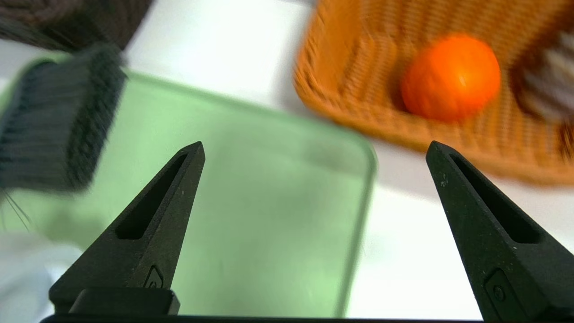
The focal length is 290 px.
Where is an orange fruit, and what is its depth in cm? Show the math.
Position in the image: (451, 77)
Opposite edges: (434, 43), (465, 117)
Size in the image = √((465 − 434)² + (117 − 43)²) = 80 px
Physical size ≈ 6.7 cm
Depth = focal length × physical size ÷ size in the image = 290 × 6.7 ÷ 80 = 24.3 cm
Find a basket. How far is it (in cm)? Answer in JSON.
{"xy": [367, 36], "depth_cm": 32.8}
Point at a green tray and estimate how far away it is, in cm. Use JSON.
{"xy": [267, 258], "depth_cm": 25.0}
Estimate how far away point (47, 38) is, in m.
0.27
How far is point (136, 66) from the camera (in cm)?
32.4
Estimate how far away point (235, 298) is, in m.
0.24
